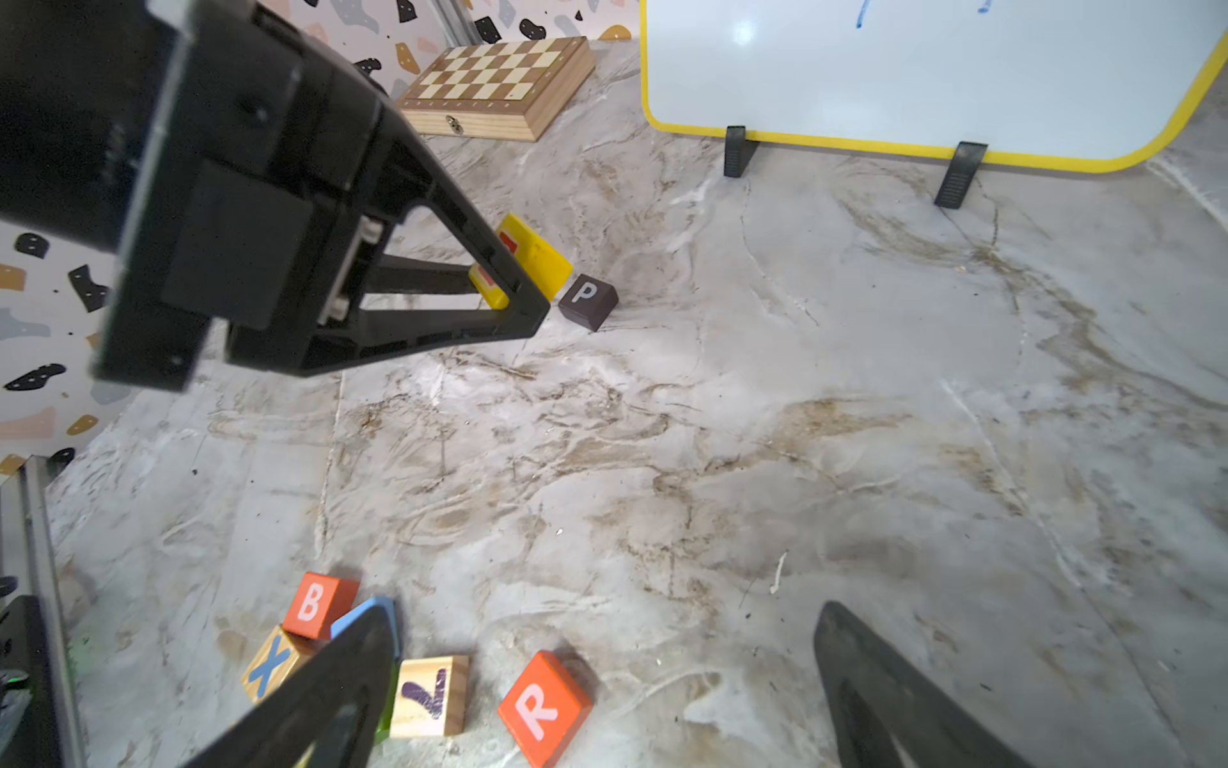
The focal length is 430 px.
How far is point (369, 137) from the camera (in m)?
0.087
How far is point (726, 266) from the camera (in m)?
0.286
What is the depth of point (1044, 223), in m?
0.229
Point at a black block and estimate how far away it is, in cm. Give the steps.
Location: (586, 305)
Edge pixels: (574, 321), (603, 282)
Apparent size = √((603 - 574)² + (321 - 282)²) = 49 px
Physical size ≈ 3.3 cm
Distance = focal length × physical size / apparent size = 430 × 3.3 / 49 = 29.0 cm
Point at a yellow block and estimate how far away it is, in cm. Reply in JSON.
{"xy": [543, 262], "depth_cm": 15.9}
